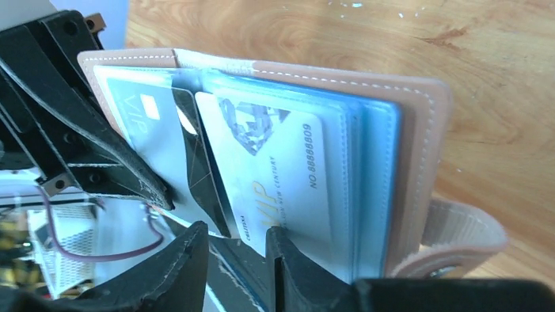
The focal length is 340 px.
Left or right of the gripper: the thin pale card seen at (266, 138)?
right
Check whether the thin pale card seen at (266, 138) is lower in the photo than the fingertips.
no
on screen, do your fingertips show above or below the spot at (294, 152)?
below
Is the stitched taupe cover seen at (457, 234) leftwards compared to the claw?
no
